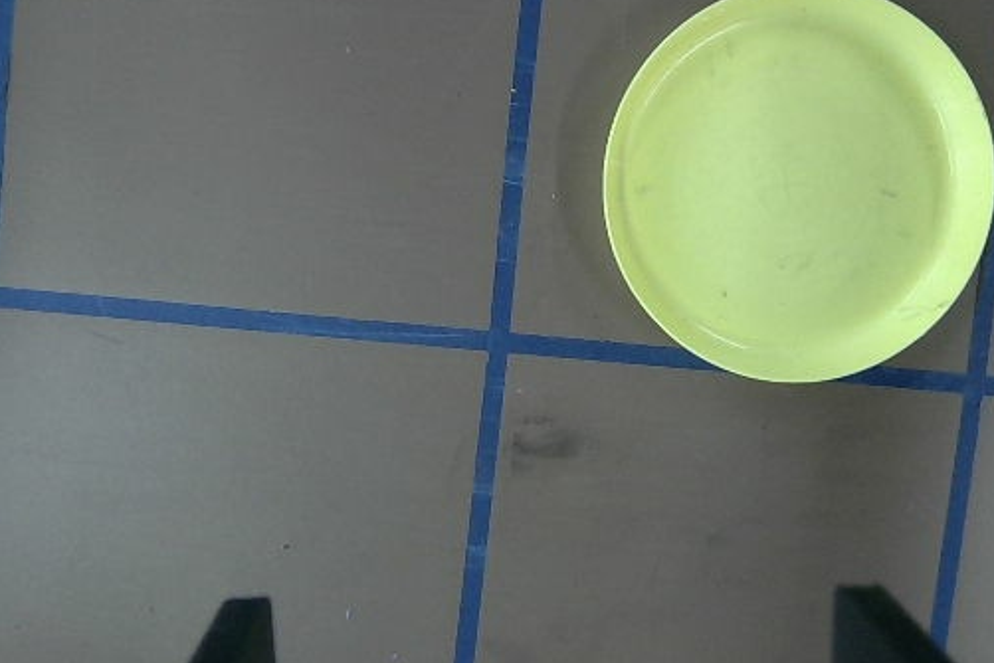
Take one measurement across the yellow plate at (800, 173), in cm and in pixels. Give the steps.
Real span ≈ 18.4 cm
Edge pixels: (604, 182), (993, 182)
Apparent span = 993 − 604 = 389 px
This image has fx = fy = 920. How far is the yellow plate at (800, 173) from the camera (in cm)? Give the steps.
Depth = focal length × real span / apparent span = 920 × 18.4 / 389 = 43.5 cm
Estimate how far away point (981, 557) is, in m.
0.46
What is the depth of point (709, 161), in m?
0.44
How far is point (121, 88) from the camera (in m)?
0.42
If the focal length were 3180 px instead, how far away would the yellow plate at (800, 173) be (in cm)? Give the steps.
Depth = focal length × real span / apparent span = 3180 × 18.4 / 389 = 150.4 cm
